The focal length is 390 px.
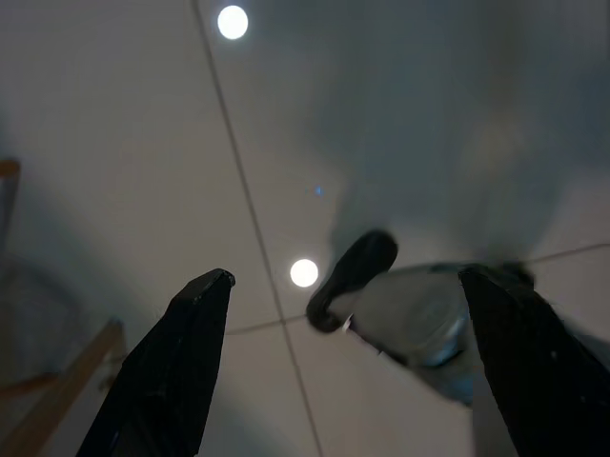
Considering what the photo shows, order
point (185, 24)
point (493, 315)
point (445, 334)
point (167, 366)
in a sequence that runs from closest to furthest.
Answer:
point (167, 366), point (493, 315), point (445, 334), point (185, 24)

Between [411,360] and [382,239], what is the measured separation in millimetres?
350

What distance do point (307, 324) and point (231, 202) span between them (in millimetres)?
239

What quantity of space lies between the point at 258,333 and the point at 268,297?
6.7 cm

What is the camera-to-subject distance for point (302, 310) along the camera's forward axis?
652 mm

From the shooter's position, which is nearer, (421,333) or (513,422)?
(513,422)

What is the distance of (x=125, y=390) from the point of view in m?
0.067

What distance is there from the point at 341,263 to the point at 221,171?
0.239m

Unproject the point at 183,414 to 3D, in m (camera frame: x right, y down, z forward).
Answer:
(-0.025, 0.037, 0.074)

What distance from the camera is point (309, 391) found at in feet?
2.224

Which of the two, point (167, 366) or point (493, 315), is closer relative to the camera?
point (167, 366)

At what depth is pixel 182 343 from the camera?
0.076 metres

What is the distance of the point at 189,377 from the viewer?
77 millimetres

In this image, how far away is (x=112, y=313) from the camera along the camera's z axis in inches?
25.70

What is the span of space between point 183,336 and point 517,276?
0.684 meters

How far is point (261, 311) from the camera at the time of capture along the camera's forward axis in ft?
2.124

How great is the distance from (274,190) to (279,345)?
0.264 m

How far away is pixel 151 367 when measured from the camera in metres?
0.071

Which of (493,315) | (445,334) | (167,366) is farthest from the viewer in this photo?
(445,334)

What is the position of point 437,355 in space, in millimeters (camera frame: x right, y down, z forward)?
(85, 92, 266)

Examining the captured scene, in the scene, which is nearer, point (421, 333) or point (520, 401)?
point (520, 401)

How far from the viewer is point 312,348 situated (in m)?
0.663

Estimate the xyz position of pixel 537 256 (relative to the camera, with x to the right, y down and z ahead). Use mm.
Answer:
(375, 59, 653)
